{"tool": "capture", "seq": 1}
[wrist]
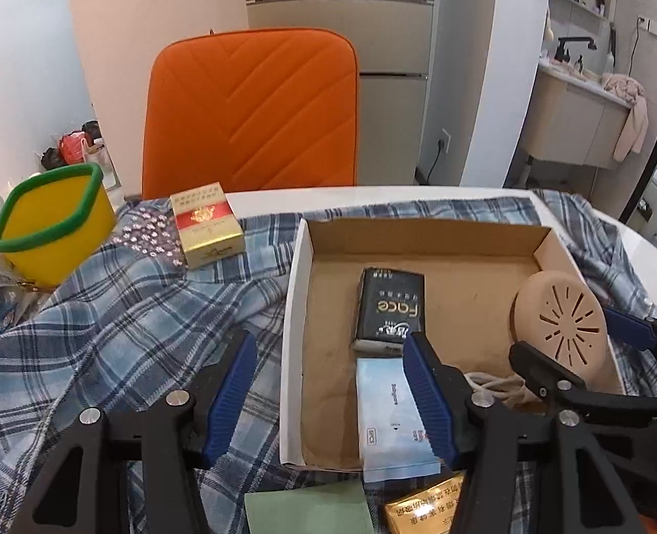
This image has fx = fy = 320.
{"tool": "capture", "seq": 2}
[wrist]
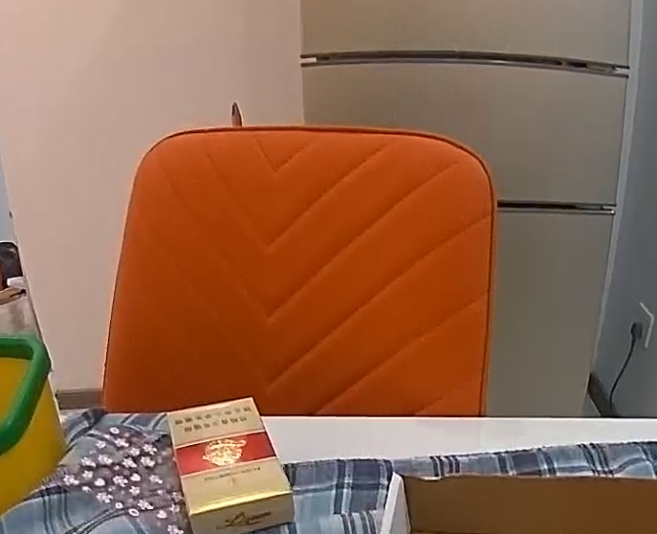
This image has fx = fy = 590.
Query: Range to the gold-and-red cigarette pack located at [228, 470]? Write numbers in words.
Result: twelve inches
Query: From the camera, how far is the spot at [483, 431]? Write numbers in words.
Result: fourteen inches
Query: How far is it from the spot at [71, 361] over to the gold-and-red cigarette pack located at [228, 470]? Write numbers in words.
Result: sixty-three inches
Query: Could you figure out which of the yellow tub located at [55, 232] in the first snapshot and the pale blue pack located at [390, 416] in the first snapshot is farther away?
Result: the yellow tub
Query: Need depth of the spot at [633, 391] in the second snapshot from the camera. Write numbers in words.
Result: fifty-two inches
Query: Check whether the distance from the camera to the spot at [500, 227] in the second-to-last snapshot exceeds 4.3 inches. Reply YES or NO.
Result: YES
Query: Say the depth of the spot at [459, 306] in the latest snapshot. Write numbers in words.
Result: fifteen inches
